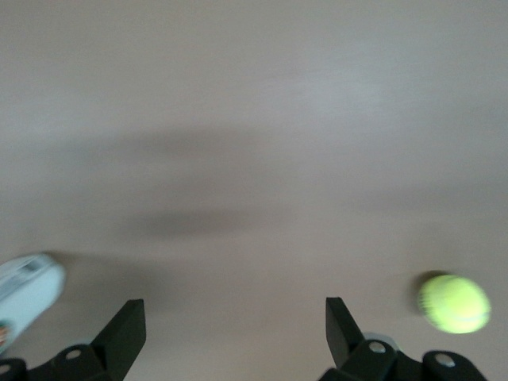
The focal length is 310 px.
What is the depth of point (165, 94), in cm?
35.6
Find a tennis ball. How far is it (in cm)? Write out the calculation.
Pixel: (454, 303)
Edges: (454, 275), (454, 332)
Apparent size = 332 - 275 = 57 px
True size ~ 6.7 cm
Depth = focal length * true size / apparent size = 310 * 6.7 / 57 = 36.4 cm
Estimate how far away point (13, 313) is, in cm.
30.7
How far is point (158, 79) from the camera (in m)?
0.35
